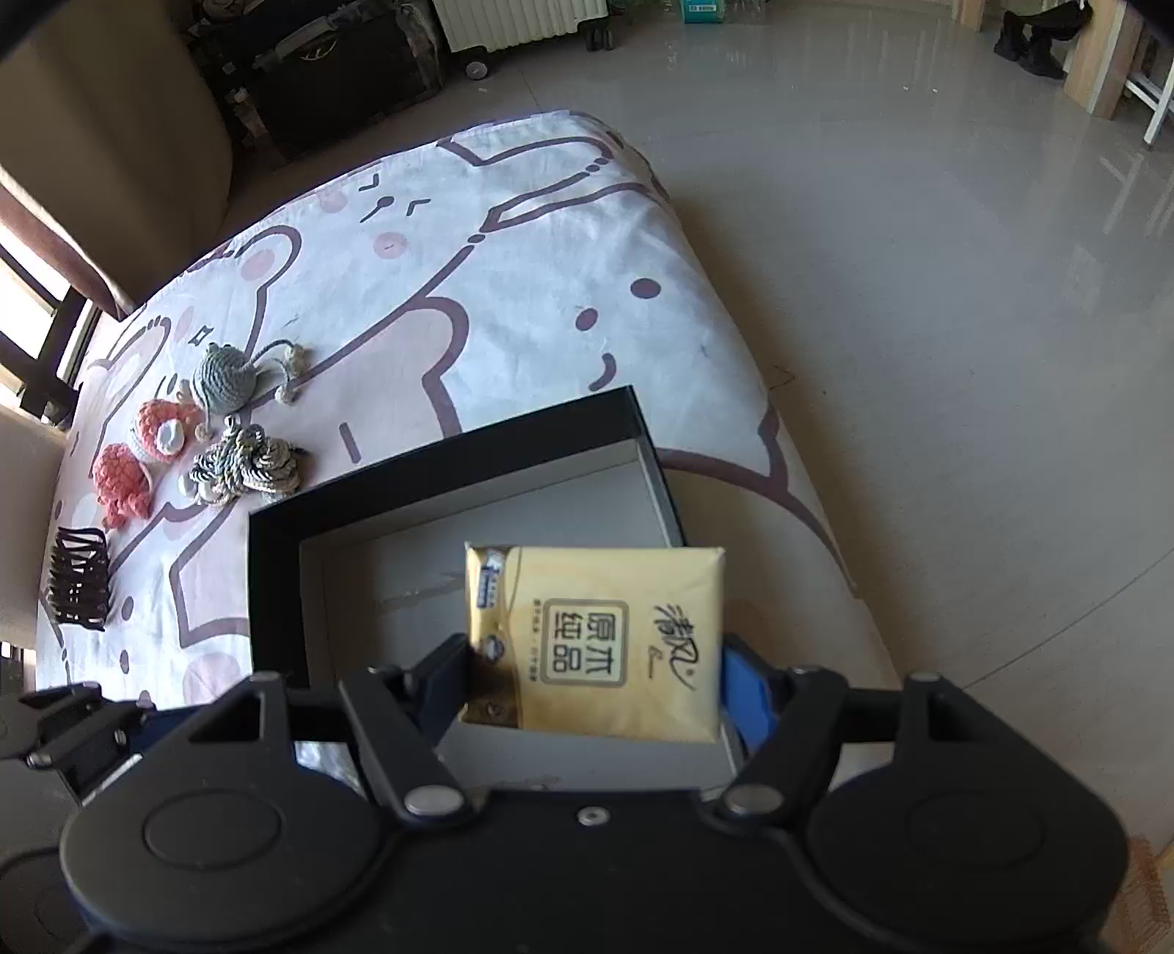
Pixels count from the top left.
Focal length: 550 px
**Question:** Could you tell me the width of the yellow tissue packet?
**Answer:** Approximately 60mm

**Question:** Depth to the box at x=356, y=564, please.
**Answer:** Approximately 278mm

